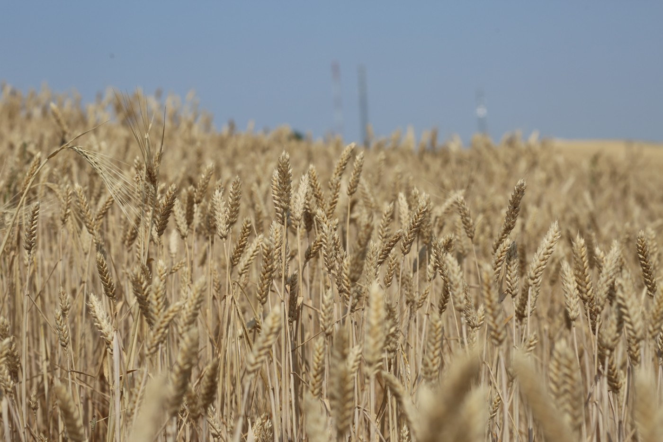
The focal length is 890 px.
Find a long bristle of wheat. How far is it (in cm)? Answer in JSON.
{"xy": [646, 263], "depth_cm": 104.9}
